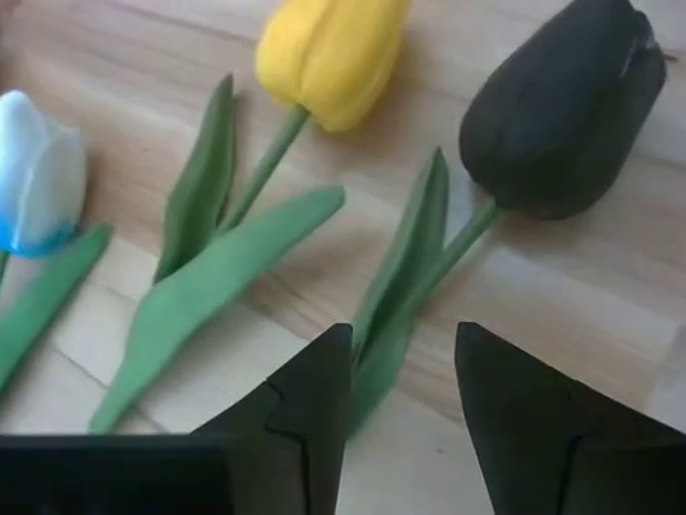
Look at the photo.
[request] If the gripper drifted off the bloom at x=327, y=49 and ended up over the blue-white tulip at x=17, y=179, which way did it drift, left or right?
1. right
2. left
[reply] 2
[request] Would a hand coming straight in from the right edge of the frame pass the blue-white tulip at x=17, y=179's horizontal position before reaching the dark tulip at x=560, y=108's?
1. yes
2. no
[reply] 2
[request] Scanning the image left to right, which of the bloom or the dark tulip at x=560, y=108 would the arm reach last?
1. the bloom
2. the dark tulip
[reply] 2
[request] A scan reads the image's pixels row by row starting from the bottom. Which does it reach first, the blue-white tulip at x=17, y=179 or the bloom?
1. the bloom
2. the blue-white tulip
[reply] 2
